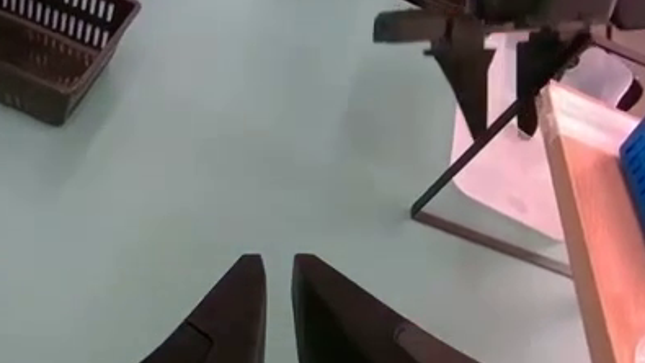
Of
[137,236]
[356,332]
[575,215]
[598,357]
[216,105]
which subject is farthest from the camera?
[216,105]

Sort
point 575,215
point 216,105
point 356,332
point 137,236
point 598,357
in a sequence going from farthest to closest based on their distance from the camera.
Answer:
1. point 216,105
2. point 137,236
3. point 575,215
4. point 598,357
5. point 356,332

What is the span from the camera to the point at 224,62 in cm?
46.6

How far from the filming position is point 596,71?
0.606 m

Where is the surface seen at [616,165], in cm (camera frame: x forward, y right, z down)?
(31.3, 15.6, -0.8)

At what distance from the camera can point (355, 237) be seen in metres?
0.407

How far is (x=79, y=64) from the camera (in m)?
0.390

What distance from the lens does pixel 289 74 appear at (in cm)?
49.3

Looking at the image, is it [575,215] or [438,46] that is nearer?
[575,215]

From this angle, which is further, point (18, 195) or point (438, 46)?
point (438, 46)

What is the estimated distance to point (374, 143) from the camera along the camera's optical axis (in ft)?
1.587

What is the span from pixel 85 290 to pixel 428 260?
255 mm

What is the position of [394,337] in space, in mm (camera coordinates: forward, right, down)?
(73, 9, 21)

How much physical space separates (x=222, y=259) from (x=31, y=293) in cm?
12.0

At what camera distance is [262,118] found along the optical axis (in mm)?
443

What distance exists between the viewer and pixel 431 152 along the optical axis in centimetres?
50.8

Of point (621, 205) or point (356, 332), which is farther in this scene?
point (621, 205)

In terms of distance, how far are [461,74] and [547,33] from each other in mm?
64

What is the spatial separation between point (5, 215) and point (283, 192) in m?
0.194

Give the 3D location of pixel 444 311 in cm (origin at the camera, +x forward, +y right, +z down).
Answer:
(40.1, 8.7, 9.4)

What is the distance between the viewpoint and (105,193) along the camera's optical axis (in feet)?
1.102

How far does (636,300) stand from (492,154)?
297 millimetres

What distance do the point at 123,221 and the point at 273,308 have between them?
0.369 ft
